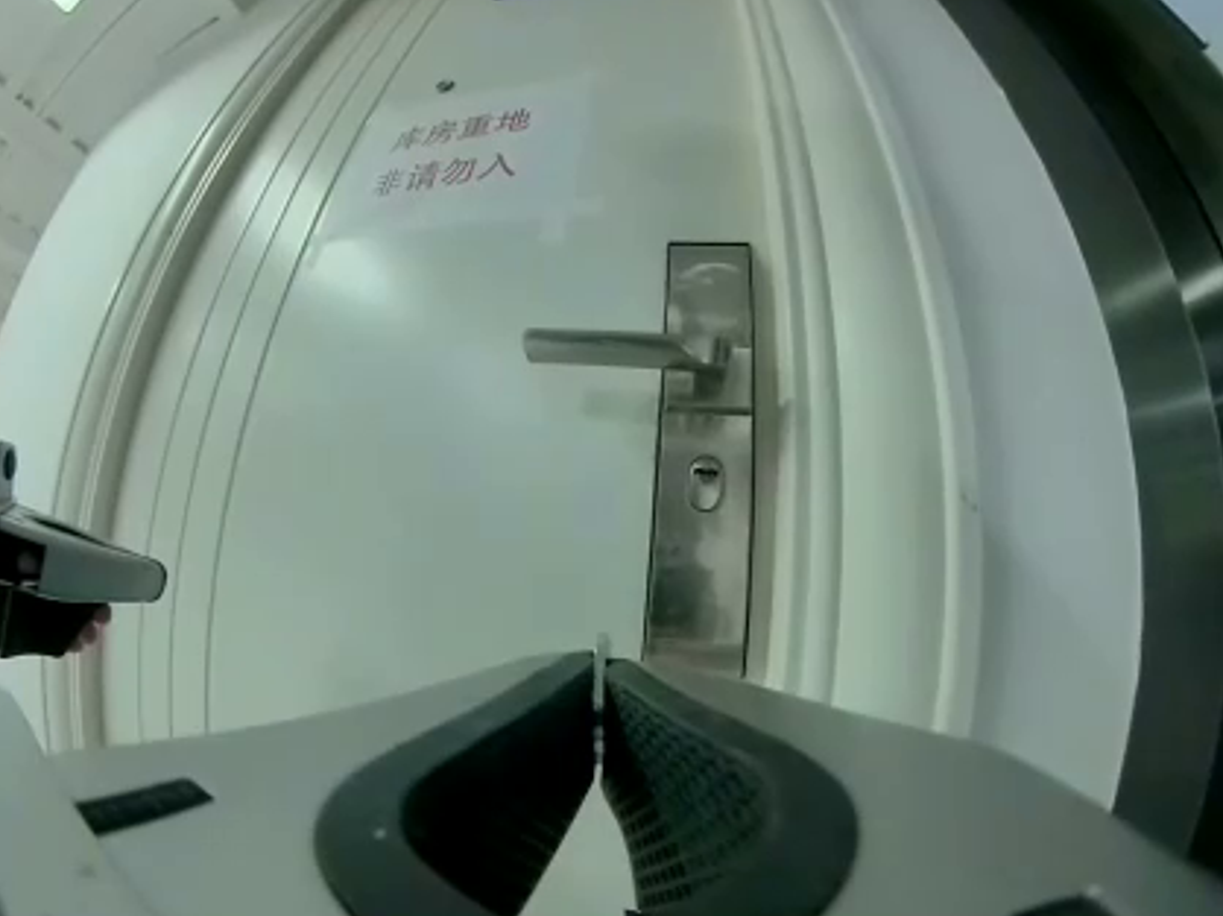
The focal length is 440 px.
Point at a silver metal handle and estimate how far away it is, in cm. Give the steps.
Position in the image: (551, 349)
Edge pixels: (524, 343), (725, 357)
Size in the image = √((725 − 524)² + (357 − 343)²) = 201 px
Real size ≈ 13.0 cm
Depth = focal length × real size ÷ size in the image = 440 × 13.0 ÷ 201 = 28.5 cm
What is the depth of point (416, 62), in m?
0.538
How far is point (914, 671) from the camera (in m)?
0.214
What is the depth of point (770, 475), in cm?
30.1
